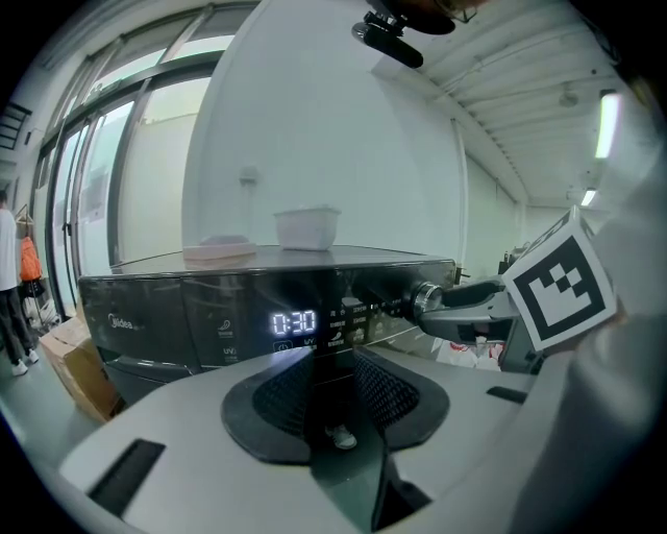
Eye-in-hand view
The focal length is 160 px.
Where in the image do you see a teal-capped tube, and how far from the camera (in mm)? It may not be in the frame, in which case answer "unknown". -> unknown
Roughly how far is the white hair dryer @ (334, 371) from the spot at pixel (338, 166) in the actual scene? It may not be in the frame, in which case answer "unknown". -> unknown
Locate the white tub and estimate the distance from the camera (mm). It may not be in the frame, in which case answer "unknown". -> (307, 226), 326mm
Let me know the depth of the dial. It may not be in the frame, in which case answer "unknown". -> 187mm.
